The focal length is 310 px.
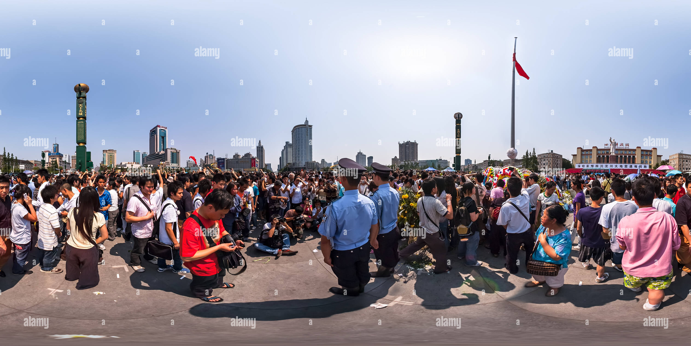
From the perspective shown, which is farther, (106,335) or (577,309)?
(577,309)

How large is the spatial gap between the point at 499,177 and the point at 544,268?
4.81m

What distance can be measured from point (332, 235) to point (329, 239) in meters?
0.09

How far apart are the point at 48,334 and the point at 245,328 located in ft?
6.85

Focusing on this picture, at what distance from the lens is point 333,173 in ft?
59.7

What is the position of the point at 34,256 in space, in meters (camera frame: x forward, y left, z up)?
(6.05, 6.04, -1.61)

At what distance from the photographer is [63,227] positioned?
23.7ft

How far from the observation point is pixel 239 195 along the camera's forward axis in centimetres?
815

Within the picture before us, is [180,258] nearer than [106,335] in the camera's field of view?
No

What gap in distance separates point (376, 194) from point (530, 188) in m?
3.97

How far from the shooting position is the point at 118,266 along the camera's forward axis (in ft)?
18.5

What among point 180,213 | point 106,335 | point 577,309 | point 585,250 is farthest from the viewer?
point 180,213

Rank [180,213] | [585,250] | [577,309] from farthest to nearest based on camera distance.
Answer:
1. [180,213]
2. [585,250]
3. [577,309]

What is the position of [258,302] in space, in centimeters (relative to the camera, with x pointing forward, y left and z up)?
(451, 126, -186)

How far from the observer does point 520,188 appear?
5.38 metres

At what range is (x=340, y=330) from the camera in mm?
3631

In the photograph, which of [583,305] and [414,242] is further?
[414,242]

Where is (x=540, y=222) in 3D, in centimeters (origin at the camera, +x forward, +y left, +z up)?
(691, -431, -110)

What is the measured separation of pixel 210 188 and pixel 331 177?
7496 millimetres

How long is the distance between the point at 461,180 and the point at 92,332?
37.3 ft

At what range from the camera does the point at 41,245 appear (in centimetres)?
529

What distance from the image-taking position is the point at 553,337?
135 inches

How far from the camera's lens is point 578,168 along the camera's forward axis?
6278 centimetres
